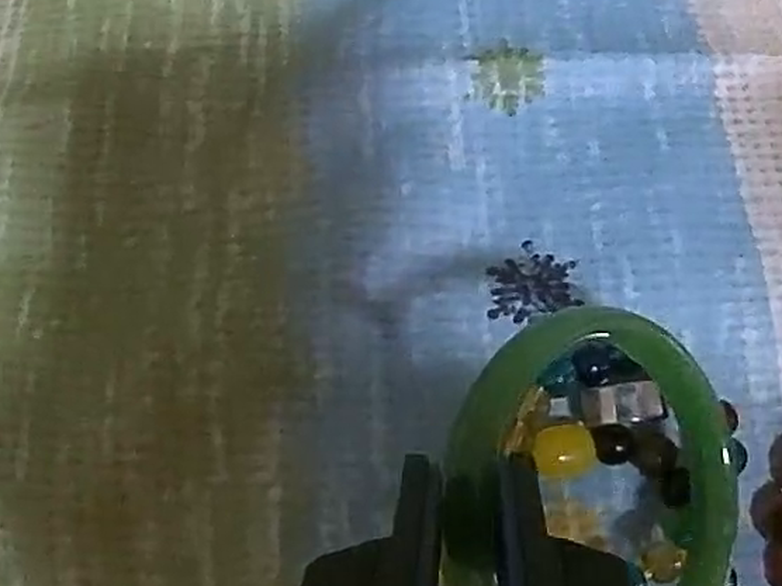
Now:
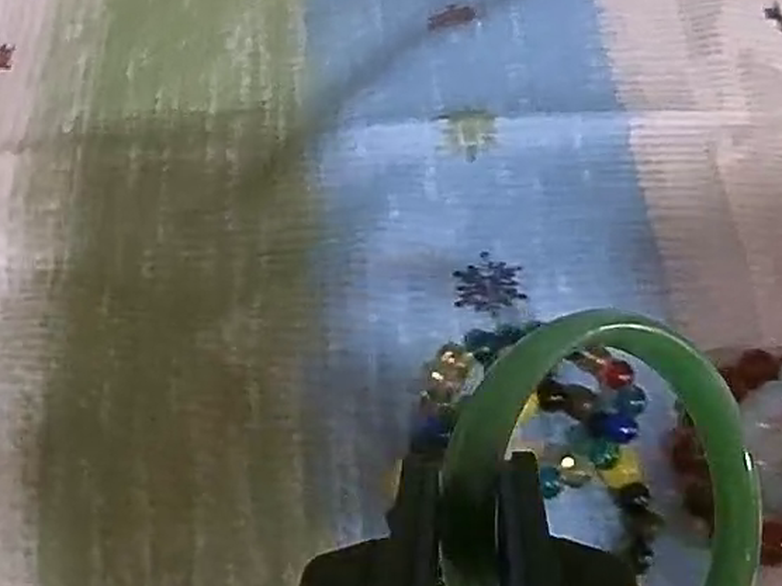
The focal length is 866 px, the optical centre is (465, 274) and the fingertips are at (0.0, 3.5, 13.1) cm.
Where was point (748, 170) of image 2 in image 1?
out of view
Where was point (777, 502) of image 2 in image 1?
out of view
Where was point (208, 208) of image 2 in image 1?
[162, 179]
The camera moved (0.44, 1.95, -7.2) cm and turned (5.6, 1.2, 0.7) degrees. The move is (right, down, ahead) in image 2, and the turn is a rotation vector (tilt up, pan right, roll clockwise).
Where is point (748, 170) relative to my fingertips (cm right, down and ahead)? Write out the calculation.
Same point in image 1: out of view, so can't triangulate
Depth by eye ≈ 30.6 cm
Right of the camera ≈ 10.5 cm
Down from the camera ≈ -3.8 cm
From the fingertips = (right, down, depth) − fingertips = (10.5, -3.8, 30.6) − (0.0, 3.5, 13.1) = (10.5, -7.3, 17.5) cm
Would the fingertips close on that exact spot? no
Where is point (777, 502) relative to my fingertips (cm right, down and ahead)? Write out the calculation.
Same point in image 1: out of view, so can't triangulate
Depth by eye ≈ 24.7 cm
Right of the camera ≈ 9.6 cm
Down from the camera ≈ 7.0 cm
From the fingertips = (right, down, depth) − fingertips = (9.6, 7.0, 24.7) − (0.0, 3.5, 13.1) = (9.6, 3.5, 11.6) cm
Would the fingertips close on that exact spot? no
